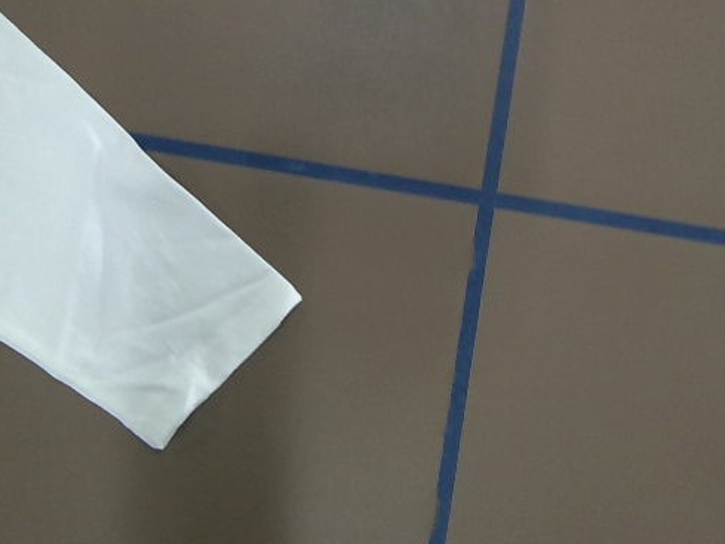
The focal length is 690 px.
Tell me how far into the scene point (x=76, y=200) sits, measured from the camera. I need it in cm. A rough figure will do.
41 cm
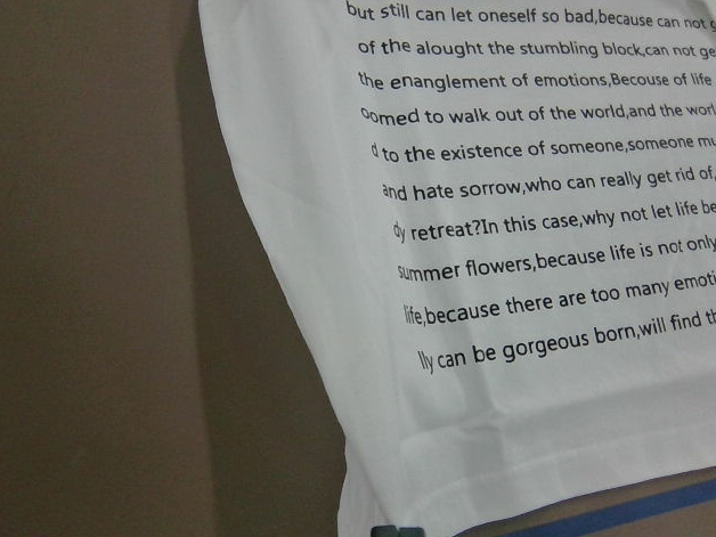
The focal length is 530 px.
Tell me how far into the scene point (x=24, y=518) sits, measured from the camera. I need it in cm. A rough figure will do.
22 cm
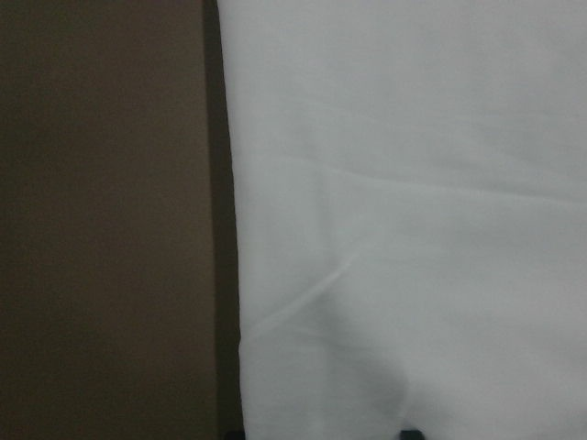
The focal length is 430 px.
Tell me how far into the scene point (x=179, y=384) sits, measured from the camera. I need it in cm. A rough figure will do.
15 cm
